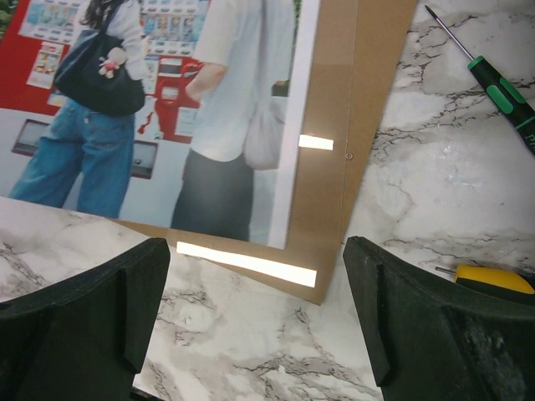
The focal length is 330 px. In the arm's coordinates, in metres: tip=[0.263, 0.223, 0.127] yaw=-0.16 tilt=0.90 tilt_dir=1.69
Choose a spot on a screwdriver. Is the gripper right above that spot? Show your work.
Screwdriver: at (498, 88)
Spot straight below the gripper: (309, 224)
Gap right in the image ~ 0.124 m
Gap up in the image ~ 0.088 m
Image right, in the arm's axes = (cos(yaw), sin(yaw)) = (cos(-0.16), sin(-0.16)) = (0.987, -0.159)
Image up, in the arm's axes = (-sin(yaw), cos(yaw)) = (0.159, 0.987)
Move = gap right * image right + gap up * image up = 0.124 * (0.987, -0.159) + 0.088 * (0.159, 0.987) = (0.136, 0.067) m
Target = tip + move = (0.263, 0.223) + (0.136, 0.067) = (0.399, 0.290) m
Distance to move = sqrt(0.136**2 + 0.067**2) = 0.152 m
Lined up (within 0.02 m)? 0.152 >= 0.02, so no
